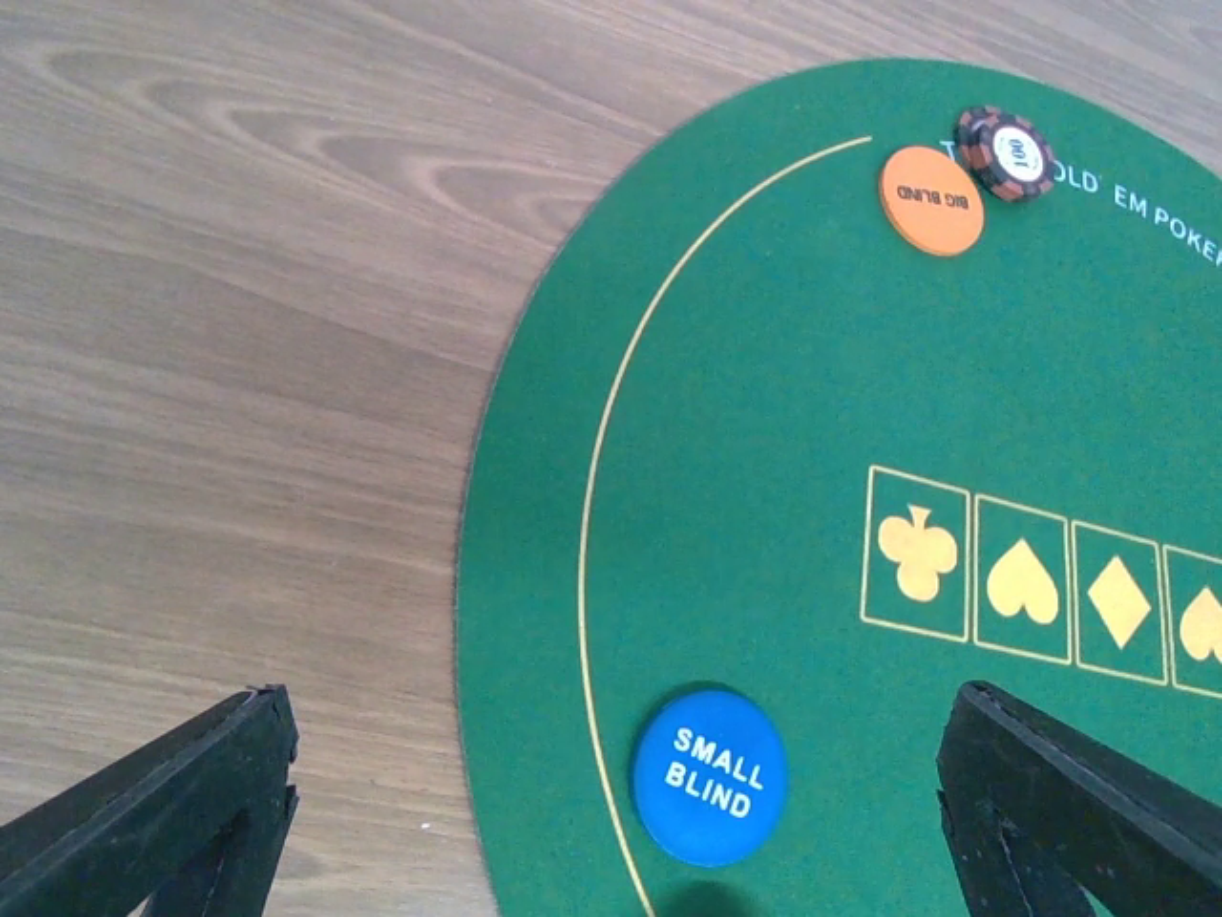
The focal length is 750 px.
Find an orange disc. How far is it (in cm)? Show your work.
Location: (930, 199)
Endpoints: (889, 159), (974, 244)
Size in pixels = √((974 - 889)² + (244 - 159)²) = 120 px
Physical size ≈ 4.9 cm
Distance from the camera = focal length · physical size / size in pixels = 750 · 4.9 / 120 = 30.6 cm
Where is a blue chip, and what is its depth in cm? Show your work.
Location: (711, 778)
Endpoints: (709, 690), (709, 866)
Size in pixels = 866 - 690 = 176 px
Physical size ≈ 4.8 cm
Distance from the camera = focal length · physical size / size in pixels = 750 · 4.8 / 176 = 20.5 cm
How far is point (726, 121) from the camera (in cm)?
28.7
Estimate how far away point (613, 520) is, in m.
0.23
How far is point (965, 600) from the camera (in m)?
0.26
